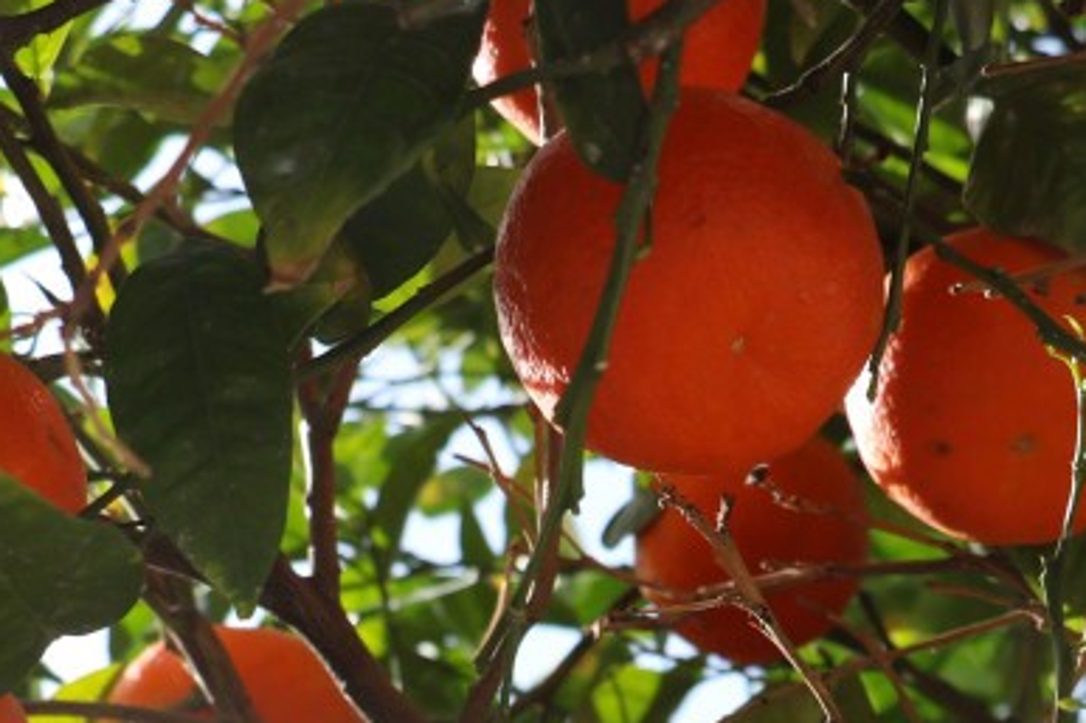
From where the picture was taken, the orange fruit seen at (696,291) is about 76.1cm away.
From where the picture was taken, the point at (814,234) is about 77.7cm away.
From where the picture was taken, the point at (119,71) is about 97.1cm away.
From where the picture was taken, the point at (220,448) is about 70.7cm away.
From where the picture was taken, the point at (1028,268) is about 85.1cm away.
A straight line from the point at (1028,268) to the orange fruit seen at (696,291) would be 12.0cm long.
